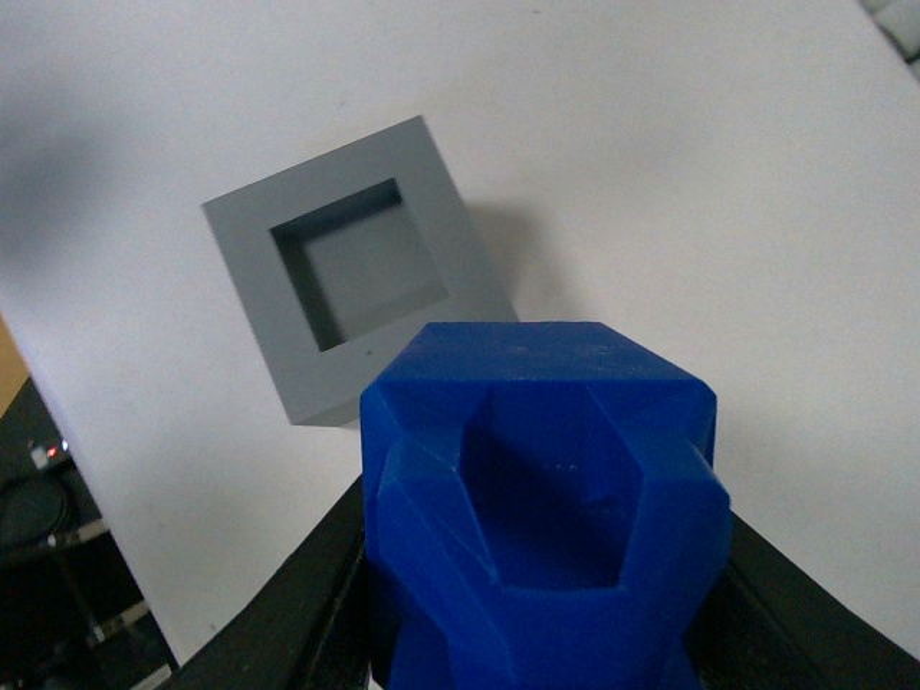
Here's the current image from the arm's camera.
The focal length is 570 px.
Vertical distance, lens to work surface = 29 cm
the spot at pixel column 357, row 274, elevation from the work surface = 8 cm
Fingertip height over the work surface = 19 cm
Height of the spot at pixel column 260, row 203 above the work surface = 9 cm
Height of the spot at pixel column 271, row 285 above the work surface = 9 cm
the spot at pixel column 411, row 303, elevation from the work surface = 8 cm
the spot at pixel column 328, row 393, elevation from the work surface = 9 cm
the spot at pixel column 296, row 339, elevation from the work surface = 9 cm
